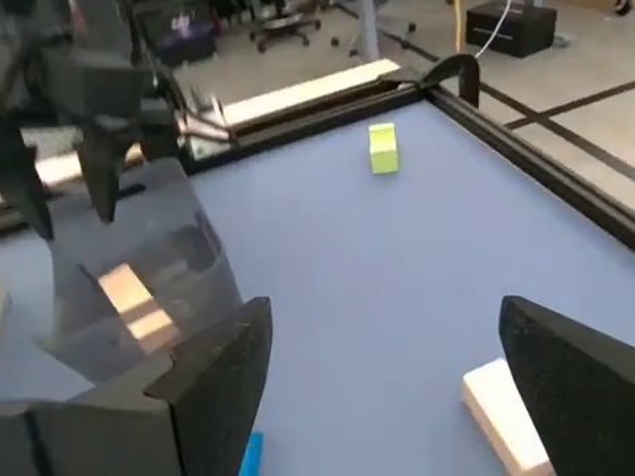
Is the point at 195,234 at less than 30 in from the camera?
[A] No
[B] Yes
[B]
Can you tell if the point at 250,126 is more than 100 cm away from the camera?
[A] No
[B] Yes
[A]
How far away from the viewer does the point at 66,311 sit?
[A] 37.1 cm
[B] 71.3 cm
[A]
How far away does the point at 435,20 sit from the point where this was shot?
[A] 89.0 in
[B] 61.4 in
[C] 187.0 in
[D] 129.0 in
[D]
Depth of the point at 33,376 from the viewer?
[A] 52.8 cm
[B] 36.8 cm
[B]
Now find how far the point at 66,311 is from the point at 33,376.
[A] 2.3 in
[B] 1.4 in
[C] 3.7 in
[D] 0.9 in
[A]
